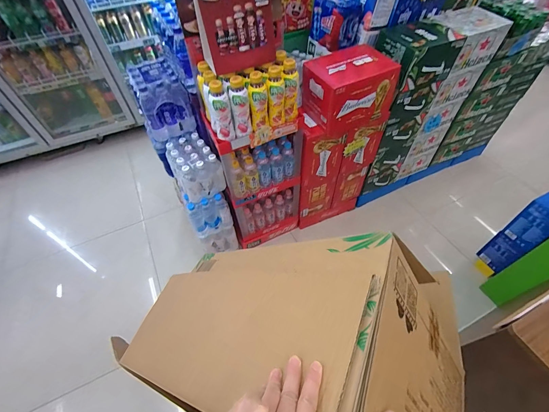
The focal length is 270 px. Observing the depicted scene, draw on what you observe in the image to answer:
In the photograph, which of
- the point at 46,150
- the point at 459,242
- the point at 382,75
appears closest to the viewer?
the point at 382,75

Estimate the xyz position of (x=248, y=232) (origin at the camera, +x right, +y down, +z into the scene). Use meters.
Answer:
(-0.139, 0.140, 1.457)

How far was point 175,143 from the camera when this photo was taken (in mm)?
1169

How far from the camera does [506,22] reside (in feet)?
3.634

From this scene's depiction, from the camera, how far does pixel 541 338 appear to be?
1.810ft

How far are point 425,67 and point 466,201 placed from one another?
1795 mm

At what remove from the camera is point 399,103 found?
117.4 centimetres

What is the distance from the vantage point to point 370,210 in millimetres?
1730

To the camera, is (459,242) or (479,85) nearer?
(479,85)

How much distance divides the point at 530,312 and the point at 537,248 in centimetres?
70.9

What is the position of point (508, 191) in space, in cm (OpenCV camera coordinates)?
(178.8, -10.8, 206.8)

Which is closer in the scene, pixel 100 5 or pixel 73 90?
pixel 100 5

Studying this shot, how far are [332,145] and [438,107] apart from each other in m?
0.614

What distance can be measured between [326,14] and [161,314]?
1.247 meters

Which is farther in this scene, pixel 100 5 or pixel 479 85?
pixel 100 5

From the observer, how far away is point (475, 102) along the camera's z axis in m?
1.446

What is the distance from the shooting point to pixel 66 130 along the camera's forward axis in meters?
1.847

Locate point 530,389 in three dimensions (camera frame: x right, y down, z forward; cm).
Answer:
(57.4, 41.2, 60.8)

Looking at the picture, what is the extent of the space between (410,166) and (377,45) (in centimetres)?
78.2

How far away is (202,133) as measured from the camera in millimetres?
1194

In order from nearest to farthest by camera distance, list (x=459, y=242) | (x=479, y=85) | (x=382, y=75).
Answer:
(x=382, y=75), (x=479, y=85), (x=459, y=242)

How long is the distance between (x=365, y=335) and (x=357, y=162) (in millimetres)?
1170

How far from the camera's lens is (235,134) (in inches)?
38.20
